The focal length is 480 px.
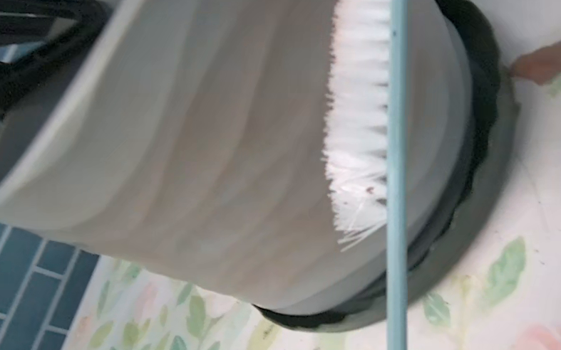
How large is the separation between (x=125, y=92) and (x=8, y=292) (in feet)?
1.993

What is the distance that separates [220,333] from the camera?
1.218 ft

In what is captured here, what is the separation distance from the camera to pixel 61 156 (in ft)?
0.544

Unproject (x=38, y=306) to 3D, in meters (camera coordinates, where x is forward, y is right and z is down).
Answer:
(0.686, -0.298, 0.161)

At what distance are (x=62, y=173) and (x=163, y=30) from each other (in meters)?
0.054

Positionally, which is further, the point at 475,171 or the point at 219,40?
the point at 475,171

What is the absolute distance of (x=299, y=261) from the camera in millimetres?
220

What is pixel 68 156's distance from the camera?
167 millimetres

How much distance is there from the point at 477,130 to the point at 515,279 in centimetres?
7.1

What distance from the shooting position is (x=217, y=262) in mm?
217

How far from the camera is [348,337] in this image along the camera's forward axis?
267mm

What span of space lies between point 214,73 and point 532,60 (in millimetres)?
181

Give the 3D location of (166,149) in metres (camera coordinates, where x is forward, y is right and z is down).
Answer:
(0.171, -0.035, -0.007)

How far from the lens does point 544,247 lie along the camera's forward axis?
196mm

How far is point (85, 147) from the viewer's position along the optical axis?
165 mm

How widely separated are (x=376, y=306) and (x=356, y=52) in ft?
0.510

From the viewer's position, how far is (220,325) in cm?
37.5

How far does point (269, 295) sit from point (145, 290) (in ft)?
0.975

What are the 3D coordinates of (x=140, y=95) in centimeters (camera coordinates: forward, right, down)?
(16.2, -4.0, -2.2)
